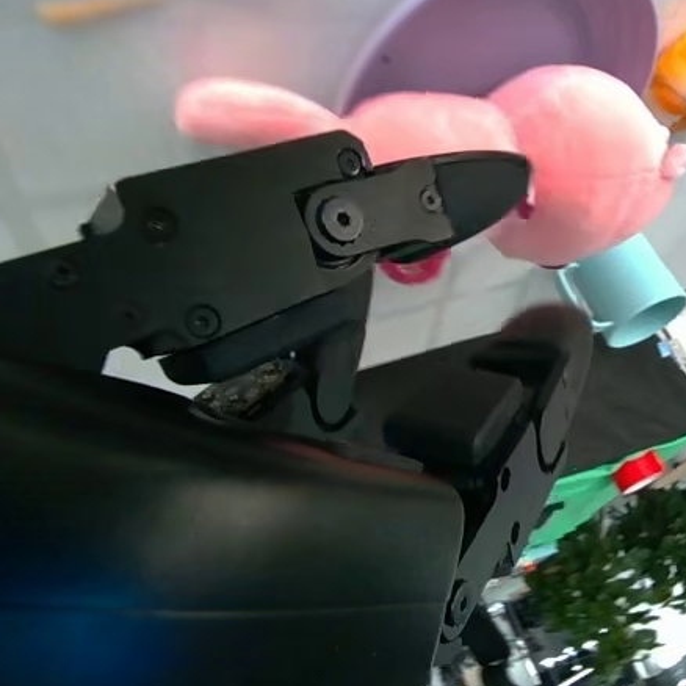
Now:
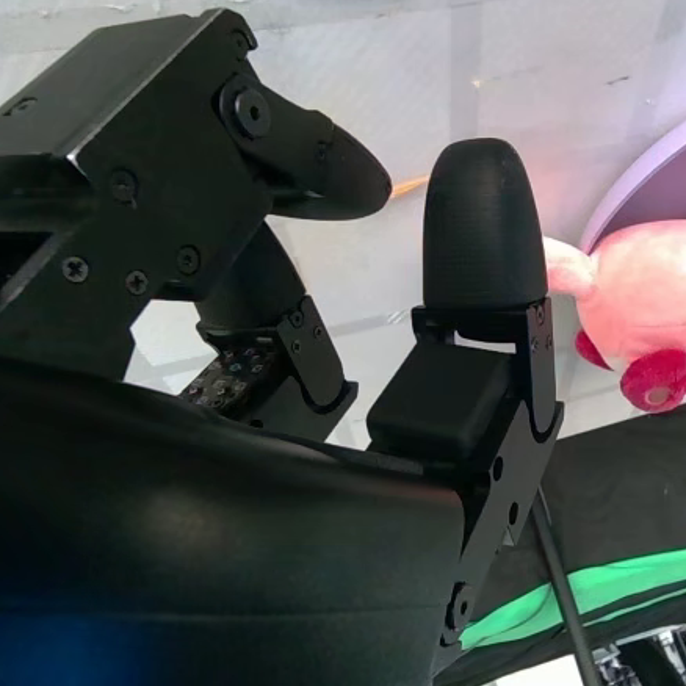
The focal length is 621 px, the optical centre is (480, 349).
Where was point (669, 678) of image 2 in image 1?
[495, 642]
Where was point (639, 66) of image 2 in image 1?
out of view
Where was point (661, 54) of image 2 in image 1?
out of view
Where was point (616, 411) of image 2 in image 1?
[409, 341]
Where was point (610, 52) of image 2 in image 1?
out of view
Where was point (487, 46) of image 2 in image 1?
out of view
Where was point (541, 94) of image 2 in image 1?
out of view
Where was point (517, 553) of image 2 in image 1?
hidden
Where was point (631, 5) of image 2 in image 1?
out of view
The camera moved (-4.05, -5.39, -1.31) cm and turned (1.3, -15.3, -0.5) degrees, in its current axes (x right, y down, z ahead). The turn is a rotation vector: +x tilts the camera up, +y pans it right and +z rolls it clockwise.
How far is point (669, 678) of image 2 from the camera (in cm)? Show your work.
Match in image 1: (495, 642)
Lens distortion: small
With the camera's turn undone = (495, 642) rotated by (-1.3, 15.3, 0.5) degrees = (664, 674)
Shift in x = 664 - 669 = -5 px, too small to triangulate
Estimated depth ~ 308.6 cm
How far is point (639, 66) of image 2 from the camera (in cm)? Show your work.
Match in image 1: out of view, so can't triangulate
Estimated depth ~ 26.7 cm
